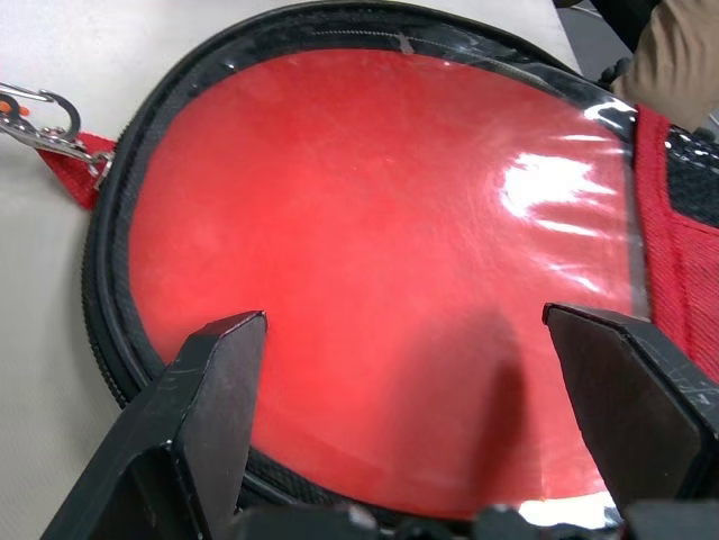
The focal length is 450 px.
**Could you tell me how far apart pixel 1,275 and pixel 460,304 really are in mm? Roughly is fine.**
116 millimetres.

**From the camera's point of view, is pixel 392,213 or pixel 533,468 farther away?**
Pixel 392,213.

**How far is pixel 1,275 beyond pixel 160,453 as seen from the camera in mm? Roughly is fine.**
52 millimetres.

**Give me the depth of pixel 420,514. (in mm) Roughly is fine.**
92 millimetres.

